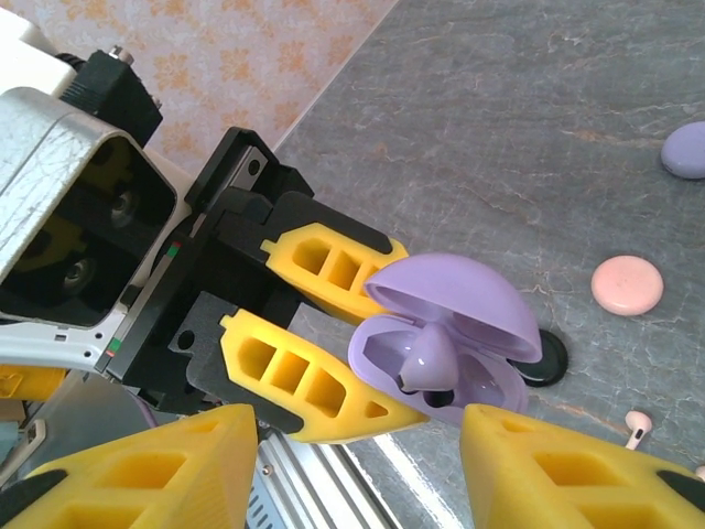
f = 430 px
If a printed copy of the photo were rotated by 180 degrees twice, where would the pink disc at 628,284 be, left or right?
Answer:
right
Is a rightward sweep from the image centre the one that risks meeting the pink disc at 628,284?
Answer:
yes
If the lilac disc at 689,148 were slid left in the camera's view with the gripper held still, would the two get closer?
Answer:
yes
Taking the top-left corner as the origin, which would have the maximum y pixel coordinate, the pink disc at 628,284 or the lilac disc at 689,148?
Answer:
the pink disc
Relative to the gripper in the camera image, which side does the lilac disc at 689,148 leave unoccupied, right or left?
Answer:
left
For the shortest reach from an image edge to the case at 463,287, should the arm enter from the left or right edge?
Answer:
right
